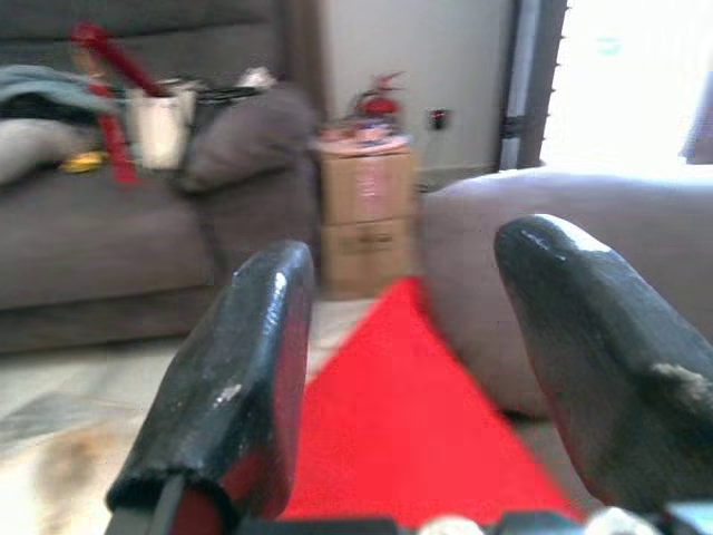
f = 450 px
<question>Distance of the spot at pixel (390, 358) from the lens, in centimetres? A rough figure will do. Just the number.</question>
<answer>41</answer>
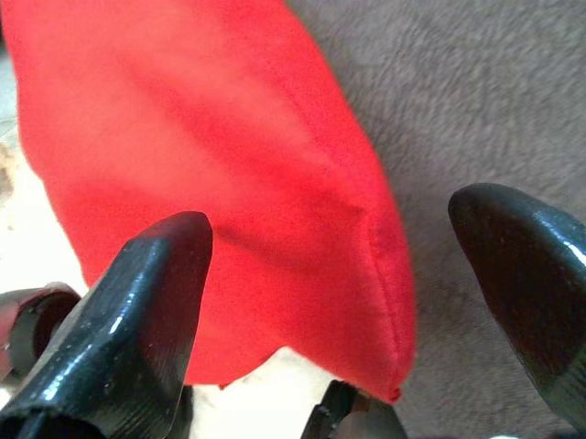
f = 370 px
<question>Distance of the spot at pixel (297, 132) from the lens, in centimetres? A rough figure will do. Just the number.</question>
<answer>9</answer>
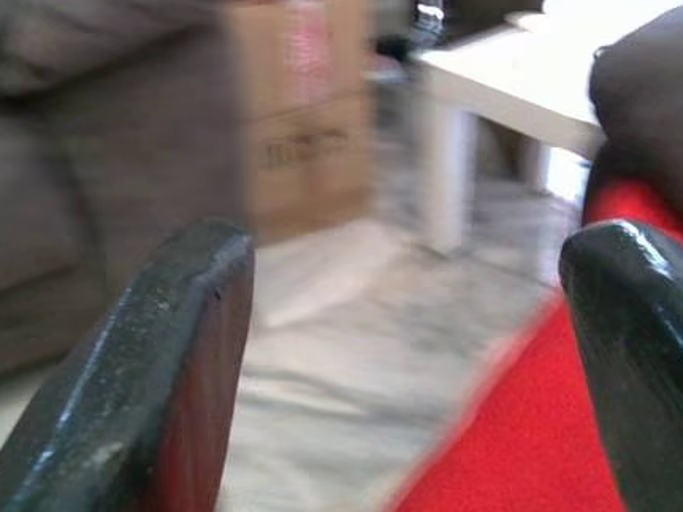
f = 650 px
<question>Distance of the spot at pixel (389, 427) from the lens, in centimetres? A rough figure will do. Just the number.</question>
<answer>80</answer>
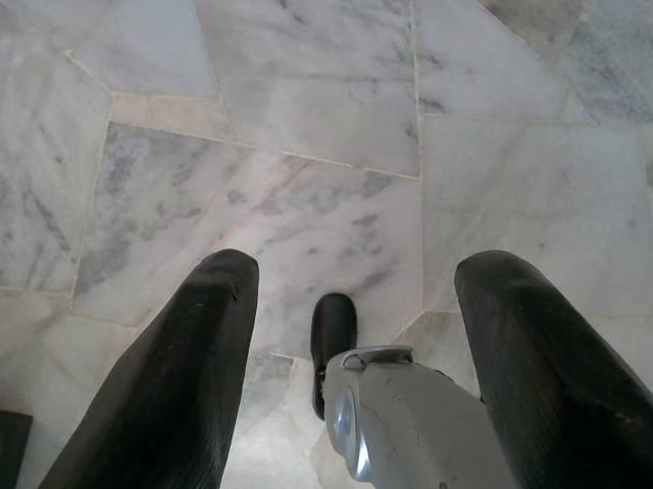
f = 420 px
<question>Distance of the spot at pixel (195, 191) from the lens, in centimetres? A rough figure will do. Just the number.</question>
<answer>63</answer>
